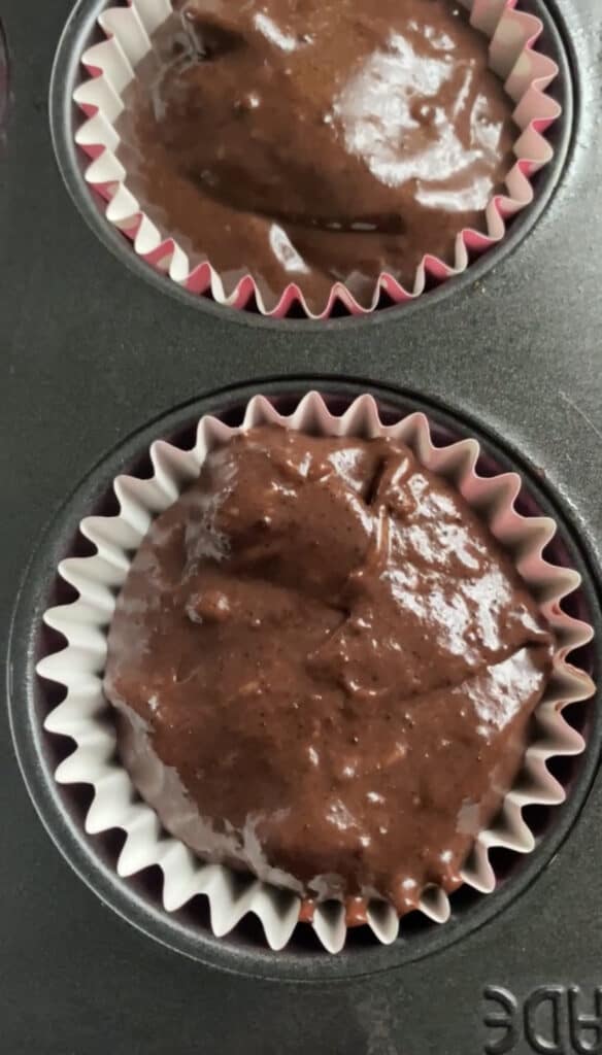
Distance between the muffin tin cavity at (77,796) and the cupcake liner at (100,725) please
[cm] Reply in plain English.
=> I'd say 0.9 cm.
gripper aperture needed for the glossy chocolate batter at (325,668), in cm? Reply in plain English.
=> Looks like 5.6 cm.
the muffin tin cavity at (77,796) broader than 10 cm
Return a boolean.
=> False
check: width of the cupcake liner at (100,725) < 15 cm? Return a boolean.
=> True
